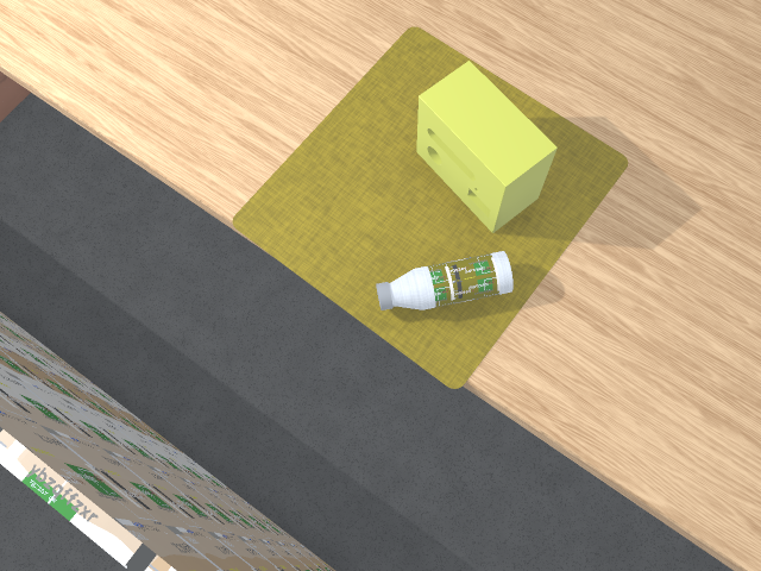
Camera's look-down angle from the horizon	70 deg
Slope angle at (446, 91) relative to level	0 deg
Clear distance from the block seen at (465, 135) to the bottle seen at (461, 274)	1.4 inches
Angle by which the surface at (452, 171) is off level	90 deg
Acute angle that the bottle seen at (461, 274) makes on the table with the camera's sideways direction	11 deg
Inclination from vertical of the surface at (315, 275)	90 deg
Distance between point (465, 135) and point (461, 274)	5.8 inches
